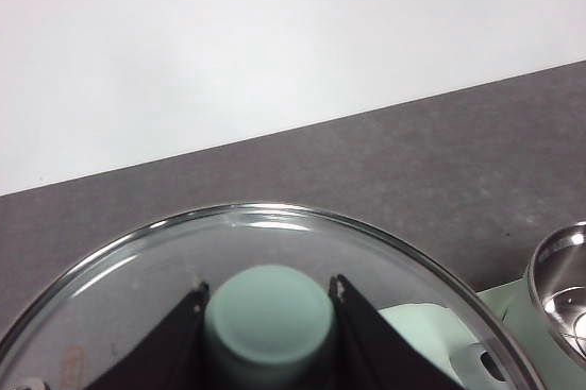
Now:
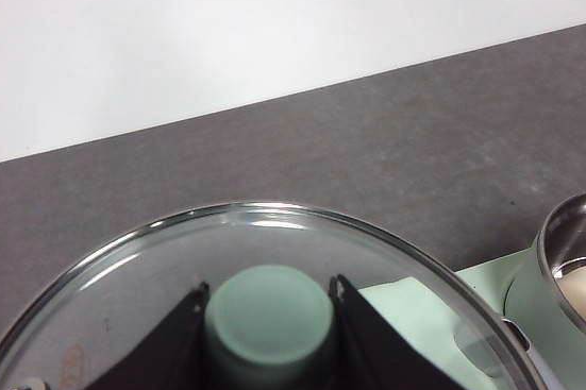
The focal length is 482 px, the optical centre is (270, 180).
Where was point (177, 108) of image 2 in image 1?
[184, 141]
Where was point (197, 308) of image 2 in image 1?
on the gripper
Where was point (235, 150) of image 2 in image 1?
[240, 181]
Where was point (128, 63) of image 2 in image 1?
[139, 99]
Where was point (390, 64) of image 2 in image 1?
[389, 100]
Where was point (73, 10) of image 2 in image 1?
[90, 50]
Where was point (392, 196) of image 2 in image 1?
[392, 227]
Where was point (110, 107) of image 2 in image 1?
[120, 140]
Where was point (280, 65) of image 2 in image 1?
[283, 100]
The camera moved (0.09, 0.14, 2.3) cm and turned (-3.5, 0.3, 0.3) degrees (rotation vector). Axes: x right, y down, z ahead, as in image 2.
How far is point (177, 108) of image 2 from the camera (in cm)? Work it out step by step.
Match in image 1: (184, 141)
Lens distortion: small
Corrected for the turn = (184, 141) rotated by (3.5, -0.3, -0.3) degrees = (181, 112)
Shift in x = 181 − 177 = 4 px, too small to triangulate
Depth ≈ 67.7 cm
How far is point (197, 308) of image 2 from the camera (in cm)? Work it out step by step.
Match in image 1: it moves with the camera, so can't triangulate
Depth ≈ 10.4 cm
